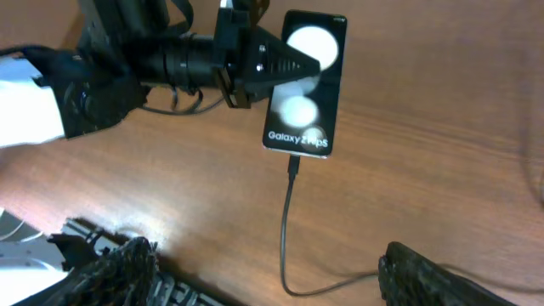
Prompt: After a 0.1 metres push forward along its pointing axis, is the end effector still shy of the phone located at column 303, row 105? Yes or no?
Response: yes

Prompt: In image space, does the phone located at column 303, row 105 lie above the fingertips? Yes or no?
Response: yes

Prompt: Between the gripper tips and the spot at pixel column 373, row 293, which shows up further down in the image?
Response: the spot at pixel column 373, row 293

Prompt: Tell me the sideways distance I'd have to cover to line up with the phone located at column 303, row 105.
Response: right by 1.3 inches

